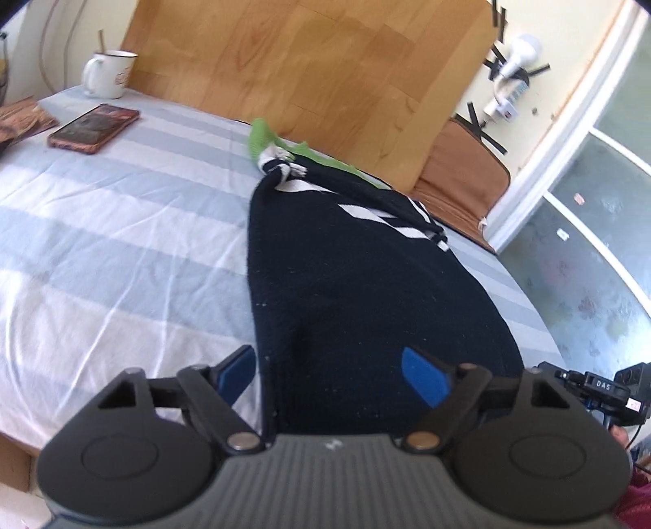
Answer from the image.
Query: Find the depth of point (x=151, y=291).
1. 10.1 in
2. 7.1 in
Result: 2
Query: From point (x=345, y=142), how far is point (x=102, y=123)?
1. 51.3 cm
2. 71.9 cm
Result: 1
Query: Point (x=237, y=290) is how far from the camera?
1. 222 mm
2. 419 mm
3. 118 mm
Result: 1
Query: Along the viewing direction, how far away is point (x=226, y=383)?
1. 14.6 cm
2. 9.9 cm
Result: 2
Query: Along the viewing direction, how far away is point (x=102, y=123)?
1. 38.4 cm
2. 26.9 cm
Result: 2
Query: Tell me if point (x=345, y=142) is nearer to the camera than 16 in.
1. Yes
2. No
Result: 2
